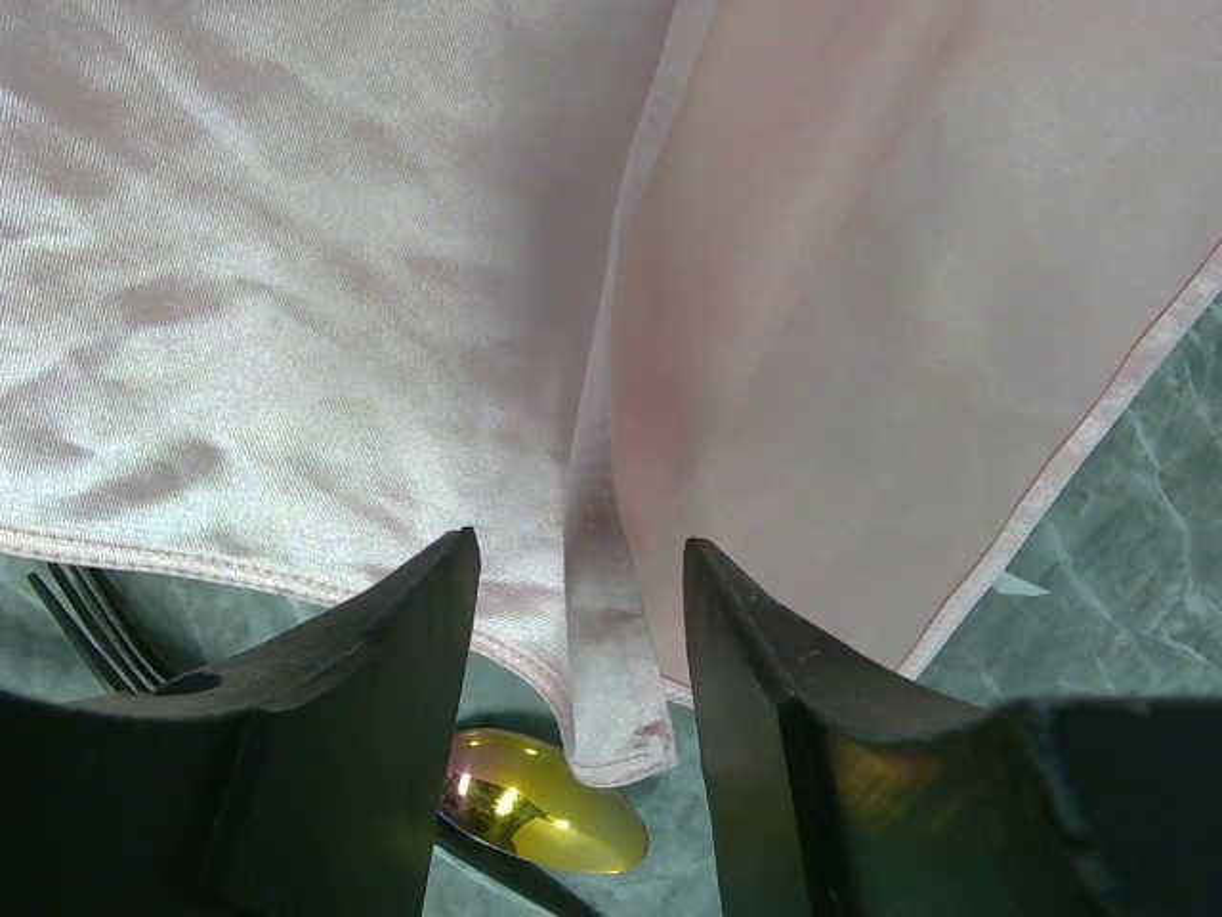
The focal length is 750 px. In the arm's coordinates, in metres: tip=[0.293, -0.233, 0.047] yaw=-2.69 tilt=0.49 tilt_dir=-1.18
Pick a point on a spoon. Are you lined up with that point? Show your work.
Spoon: pixel (510, 797)
Where the gripper would land: (581, 479)
Offset right in the image: about -0.020 m
Offset up in the image: about -0.088 m
Image right, in the arm's axes = (cos(yaw), sin(yaw)) = (cos(-2.69), sin(-2.69)) = (-0.900, -0.436)
Image up, in the arm's axes = (-sin(yaw), cos(yaw)) = (0.436, -0.900)
Move = offset right * image right + offset up * image up = -0.020 * (-0.900, -0.436) + (-0.088) * (0.436, -0.900) = (-0.020, 0.088) m
Goal = tip + move = (0.293, -0.233) + (-0.020, 0.088) = (0.273, -0.145) m
Length of the move = sqrt((-0.020)^2 + 0.088^2) = 0.090 m
Lined up (within 0.02 m)? 0.090 >= 0.02, so no
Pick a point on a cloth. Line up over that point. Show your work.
Cloth: pixel (592, 281)
Where the gripper would land: (581, 479)
Offset right in the image: about 0.002 m
Offset up in the image: about 0.048 m
Image right, in the arm's axes = (cos(yaw), sin(yaw)) = (cos(-2.69), sin(-2.69)) = (-0.900, -0.436)
Image up, in the arm's axes = (-sin(yaw), cos(yaw)) = (0.436, -0.900)
Move = offset right * image right + offset up * image up = 0.002 * (-0.900, -0.436) + 0.048 * (0.436, -0.900) = (0.019, -0.044) m
Goal = tip + move = (0.293, -0.233) + (0.019, -0.044) = (0.312, -0.277) m
Length of the move = sqrt(0.019^2 + (-0.044)^2) = 0.048 m
Lined up to begin with (within 0.02 m)? 0.048 >= 0.02, so no
